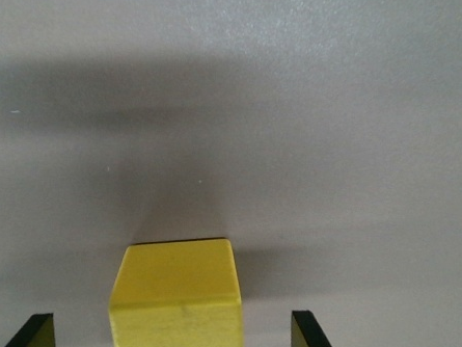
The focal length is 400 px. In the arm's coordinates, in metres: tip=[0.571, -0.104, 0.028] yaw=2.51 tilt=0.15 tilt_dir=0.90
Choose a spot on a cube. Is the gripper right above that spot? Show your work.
Cube: pixel (177, 322)
Where the gripper would land: (173, 319)
Offset right in the image ≈ 0.002 m
Offset up in the image ≈ 0.009 m
Image right, in the arm's axes = (cos(yaw), sin(yaw)) = (cos(2.51), sin(2.51)) = (-0.807, 0.590)
Image up, in the arm's axes = (-sin(yaw), cos(yaw)) = (-0.590, -0.807)
Move = offset right × image right + offset up × image up = 0.002 × (-0.807, 0.590) + 0.009 × (-0.590, -0.807) = (-0.007, -0.006) m
Goal = tip + move = (0.571, -0.104) + (-0.007, -0.006) = (0.564, -0.110) m
Length of the move = √((-0.007)² + (-0.006)²) = 0.009 m
Lined up (within 0.02 m)? 0.009 < 0.02, so yes
